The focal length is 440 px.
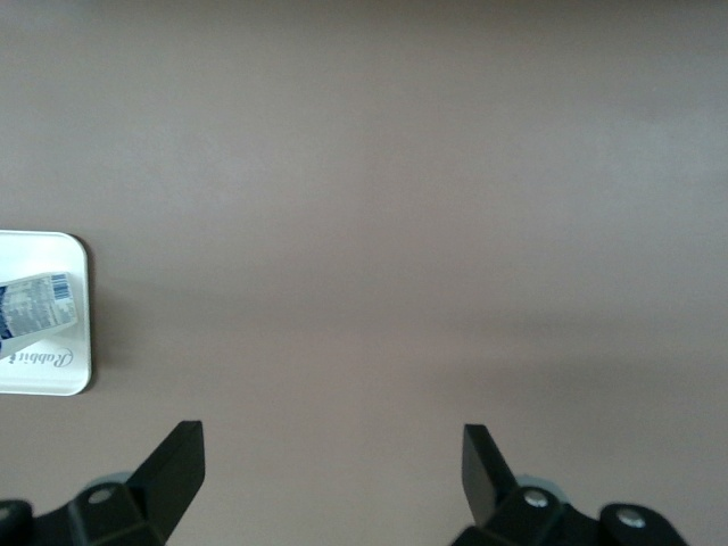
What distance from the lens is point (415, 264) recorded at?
567mm

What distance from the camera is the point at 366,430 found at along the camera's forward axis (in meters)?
0.598

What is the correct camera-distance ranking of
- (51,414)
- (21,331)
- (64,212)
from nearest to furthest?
1. (21,331)
2. (64,212)
3. (51,414)

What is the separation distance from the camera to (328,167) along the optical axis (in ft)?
1.816

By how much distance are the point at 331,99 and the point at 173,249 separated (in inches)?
11.00

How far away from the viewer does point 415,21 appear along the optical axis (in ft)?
1.734

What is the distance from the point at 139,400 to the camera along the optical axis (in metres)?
0.600

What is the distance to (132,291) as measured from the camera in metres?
0.580

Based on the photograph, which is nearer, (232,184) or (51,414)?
(232,184)

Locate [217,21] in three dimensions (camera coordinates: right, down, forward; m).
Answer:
(-0.182, -0.310, 0.534)

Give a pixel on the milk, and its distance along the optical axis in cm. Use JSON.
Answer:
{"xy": [36, 303], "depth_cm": 52.5}

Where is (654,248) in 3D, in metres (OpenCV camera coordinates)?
(0.367, -0.033, 0.557)

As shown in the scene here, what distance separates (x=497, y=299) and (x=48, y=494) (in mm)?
684

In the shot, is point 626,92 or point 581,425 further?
point 581,425

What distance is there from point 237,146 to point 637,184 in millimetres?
505

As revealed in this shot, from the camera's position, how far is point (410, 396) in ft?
1.935

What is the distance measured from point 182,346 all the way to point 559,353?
1.642ft

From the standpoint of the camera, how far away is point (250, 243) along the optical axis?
0.568m
